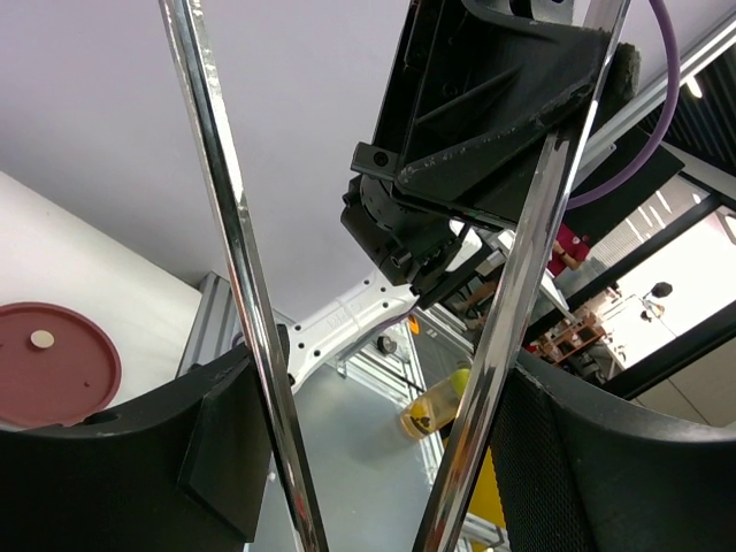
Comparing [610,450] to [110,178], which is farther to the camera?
[110,178]

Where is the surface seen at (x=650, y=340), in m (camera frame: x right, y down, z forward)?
(2.619, 0.609, 4.218)

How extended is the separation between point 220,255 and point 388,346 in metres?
0.479

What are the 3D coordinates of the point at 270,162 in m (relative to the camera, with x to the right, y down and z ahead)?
(-0.156, -0.172, 0.678)

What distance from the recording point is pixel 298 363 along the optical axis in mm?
484

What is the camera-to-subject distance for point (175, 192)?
68.5cm

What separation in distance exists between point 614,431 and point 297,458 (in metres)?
0.069

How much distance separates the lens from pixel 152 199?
2.246ft

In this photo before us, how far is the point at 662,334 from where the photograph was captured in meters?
4.151

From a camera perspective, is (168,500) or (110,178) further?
(110,178)

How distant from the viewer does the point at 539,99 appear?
11.3 centimetres

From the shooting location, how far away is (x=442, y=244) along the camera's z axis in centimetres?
31.5

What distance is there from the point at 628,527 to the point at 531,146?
0.310 ft

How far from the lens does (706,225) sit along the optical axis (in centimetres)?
414.1

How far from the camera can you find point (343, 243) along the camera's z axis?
31.37 inches

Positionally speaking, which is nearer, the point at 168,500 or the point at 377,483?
the point at 168,500

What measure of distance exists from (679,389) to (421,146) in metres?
4.710

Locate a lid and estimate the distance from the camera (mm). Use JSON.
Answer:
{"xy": [52, 362], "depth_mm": 461}
